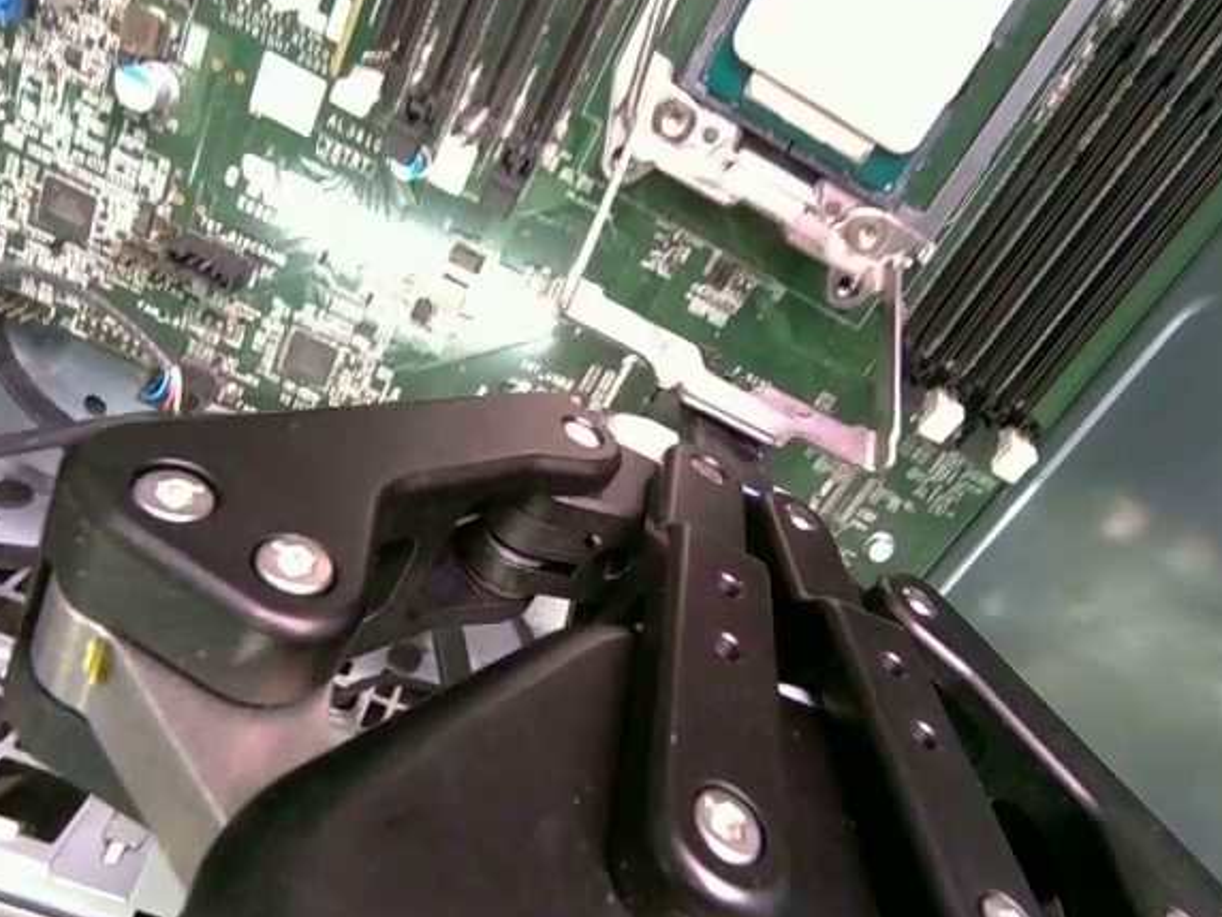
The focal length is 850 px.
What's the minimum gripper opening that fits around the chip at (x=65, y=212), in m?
0.011 m.
